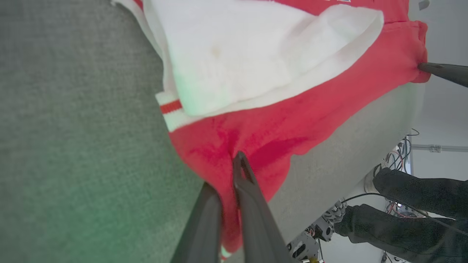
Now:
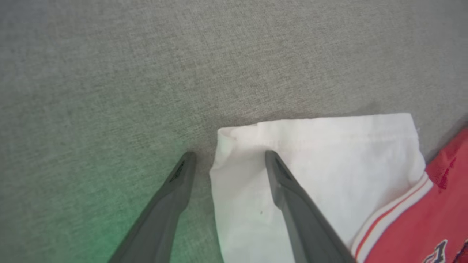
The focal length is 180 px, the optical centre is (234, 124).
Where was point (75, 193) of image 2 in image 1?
out of view
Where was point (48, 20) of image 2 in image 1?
out of view
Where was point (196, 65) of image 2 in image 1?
out of view
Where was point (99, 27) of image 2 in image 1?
out of view
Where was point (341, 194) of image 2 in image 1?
out of view
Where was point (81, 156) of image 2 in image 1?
out of view
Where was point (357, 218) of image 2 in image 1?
out of view
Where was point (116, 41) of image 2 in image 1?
out of view
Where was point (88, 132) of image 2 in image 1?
out of view
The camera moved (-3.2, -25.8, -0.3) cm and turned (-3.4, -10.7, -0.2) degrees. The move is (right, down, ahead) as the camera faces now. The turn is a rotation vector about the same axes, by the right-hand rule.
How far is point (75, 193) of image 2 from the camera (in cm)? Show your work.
In image 1: out of view, so can't triangulate
Depth ≈ 8.2 cm
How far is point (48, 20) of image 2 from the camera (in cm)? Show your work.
In image 1: out of view, so can't triangulate
Depth ≈ 8.6 cm
